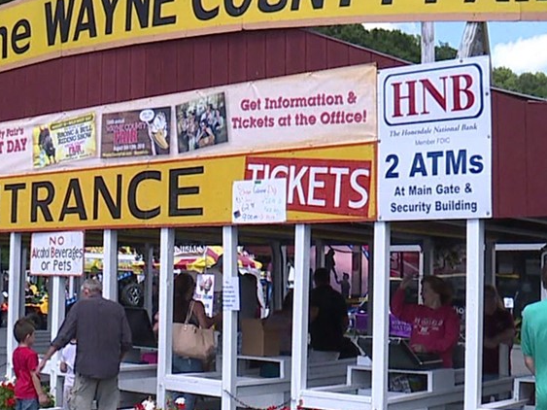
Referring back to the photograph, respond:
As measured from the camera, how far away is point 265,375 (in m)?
11.1

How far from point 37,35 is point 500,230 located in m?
5.83

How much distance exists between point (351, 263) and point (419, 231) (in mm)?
13590

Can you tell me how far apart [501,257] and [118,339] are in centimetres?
828

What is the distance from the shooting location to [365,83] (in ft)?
29.9

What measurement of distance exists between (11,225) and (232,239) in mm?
3532

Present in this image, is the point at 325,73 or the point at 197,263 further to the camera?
the point at 197,263

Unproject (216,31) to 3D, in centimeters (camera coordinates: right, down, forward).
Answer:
(-57, -173, 1018)

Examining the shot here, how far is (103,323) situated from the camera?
9.60m

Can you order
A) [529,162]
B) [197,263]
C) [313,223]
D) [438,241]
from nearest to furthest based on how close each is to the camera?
[529,162] < [313,223] < [438,241] < [197,263]

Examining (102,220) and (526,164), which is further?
(102,220)

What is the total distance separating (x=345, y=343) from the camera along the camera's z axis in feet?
41.0

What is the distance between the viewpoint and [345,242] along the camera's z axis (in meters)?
14.5

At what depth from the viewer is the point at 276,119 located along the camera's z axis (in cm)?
971

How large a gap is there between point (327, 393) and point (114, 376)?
6.86ft

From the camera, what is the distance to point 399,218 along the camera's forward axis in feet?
29.0

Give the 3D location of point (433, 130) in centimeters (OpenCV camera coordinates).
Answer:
(132, -62, 863)

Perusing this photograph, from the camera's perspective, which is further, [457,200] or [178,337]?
[178,337]

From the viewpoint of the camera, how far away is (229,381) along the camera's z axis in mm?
9889

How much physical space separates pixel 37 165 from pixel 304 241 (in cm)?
400

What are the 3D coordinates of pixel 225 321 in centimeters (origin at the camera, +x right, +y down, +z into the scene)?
(-46, 112, 983)

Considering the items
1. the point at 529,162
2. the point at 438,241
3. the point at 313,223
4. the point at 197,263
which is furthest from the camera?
the point at 197,263

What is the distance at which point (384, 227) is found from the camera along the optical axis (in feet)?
29.6
